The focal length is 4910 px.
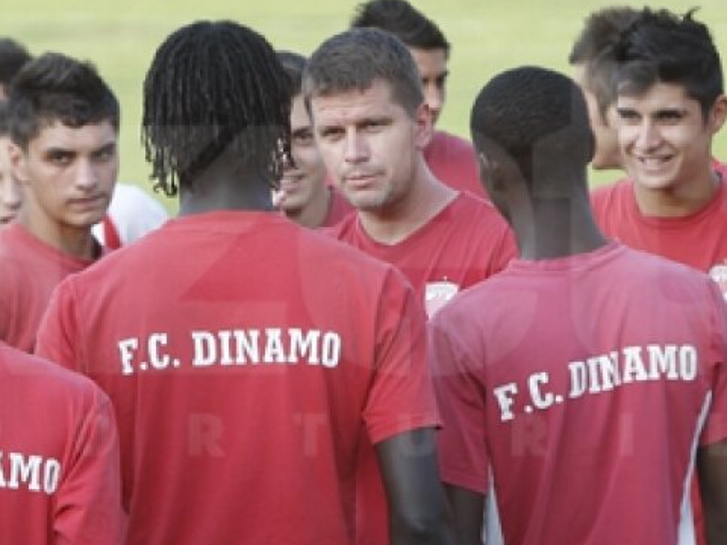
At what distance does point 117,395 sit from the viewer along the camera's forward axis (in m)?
8.51

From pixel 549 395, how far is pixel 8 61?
6579mm

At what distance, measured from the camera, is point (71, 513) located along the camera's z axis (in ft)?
25.8

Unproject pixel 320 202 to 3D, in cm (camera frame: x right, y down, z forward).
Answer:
(-10, -17, 1189)

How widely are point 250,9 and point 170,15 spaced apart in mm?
778

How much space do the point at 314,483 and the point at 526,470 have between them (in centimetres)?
55

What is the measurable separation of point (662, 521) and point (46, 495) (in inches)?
56.2

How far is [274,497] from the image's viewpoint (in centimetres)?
846

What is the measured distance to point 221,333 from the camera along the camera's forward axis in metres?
8.41

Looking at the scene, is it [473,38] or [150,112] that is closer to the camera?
[150,112]

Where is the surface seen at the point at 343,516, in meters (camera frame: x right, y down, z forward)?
(-0.04, 0.43, 8.58)

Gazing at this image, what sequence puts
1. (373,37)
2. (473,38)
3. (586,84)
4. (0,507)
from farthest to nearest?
(473,38)
(586,84)
(373,37)
(0,507)

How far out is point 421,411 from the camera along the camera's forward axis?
8.39m

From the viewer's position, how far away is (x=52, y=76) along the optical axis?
1165cm

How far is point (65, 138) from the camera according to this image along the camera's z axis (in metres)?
11.5

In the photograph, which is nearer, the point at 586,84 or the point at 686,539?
the point at 686,539

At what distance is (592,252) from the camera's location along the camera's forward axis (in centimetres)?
892

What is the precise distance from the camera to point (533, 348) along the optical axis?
28.7ft

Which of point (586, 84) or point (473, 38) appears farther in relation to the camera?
point (473, 38)

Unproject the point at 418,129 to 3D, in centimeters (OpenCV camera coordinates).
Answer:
(12, -32, 1096)

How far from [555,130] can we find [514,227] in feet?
0.73

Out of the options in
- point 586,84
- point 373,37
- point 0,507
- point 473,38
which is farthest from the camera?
point 473,38

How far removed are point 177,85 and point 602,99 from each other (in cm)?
340
